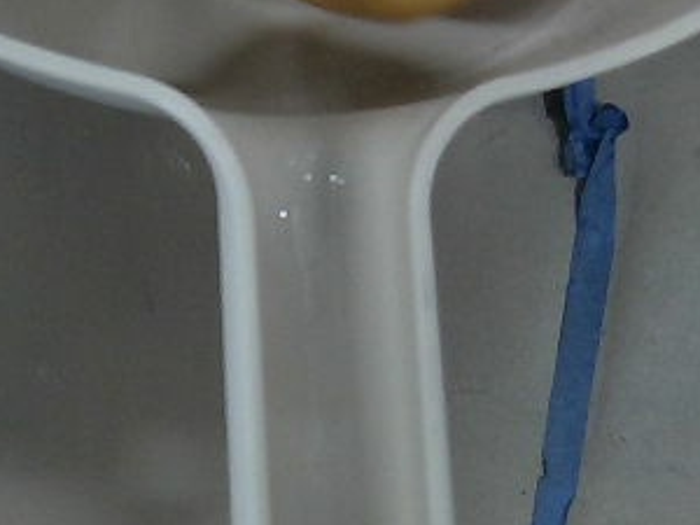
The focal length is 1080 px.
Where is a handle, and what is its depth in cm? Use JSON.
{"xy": [341, 516], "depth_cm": 14.8}
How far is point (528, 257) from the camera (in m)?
0.255
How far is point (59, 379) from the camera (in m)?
0.249
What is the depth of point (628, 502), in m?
0.267
